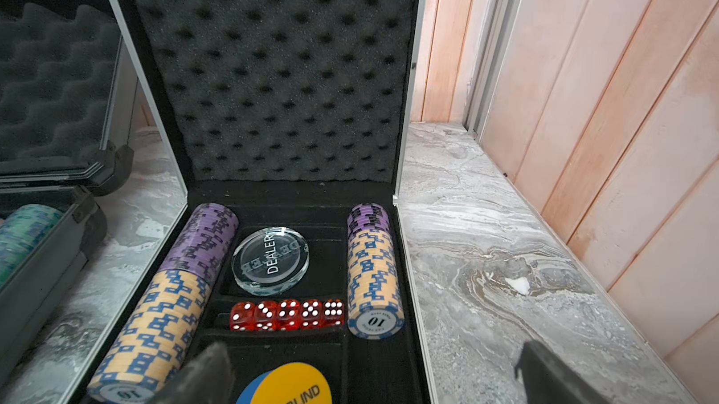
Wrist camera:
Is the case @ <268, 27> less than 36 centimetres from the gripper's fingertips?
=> yes
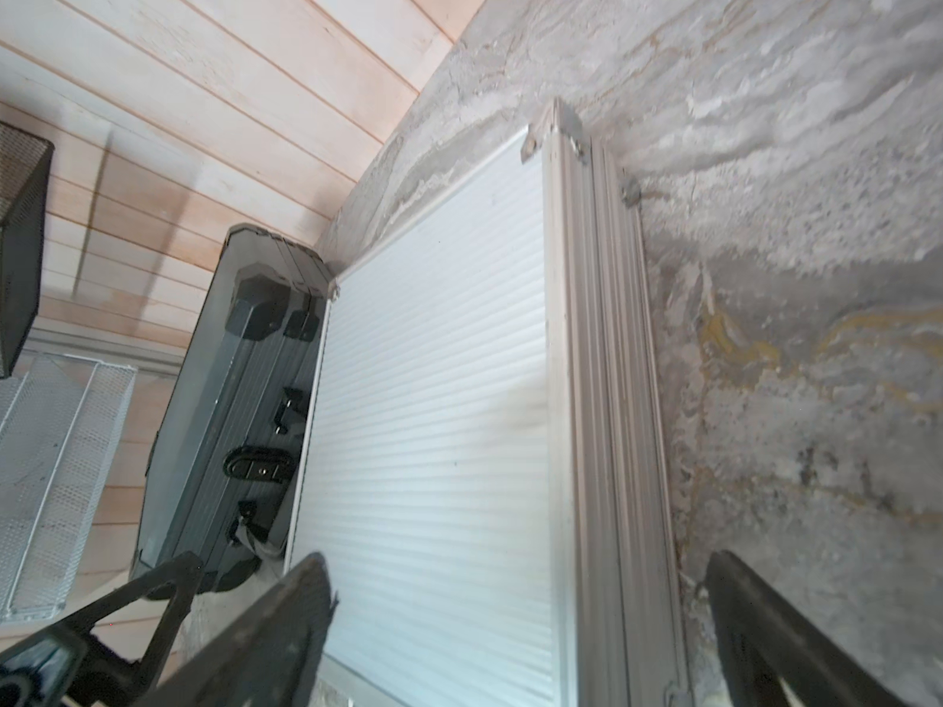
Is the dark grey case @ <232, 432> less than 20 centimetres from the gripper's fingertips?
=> no
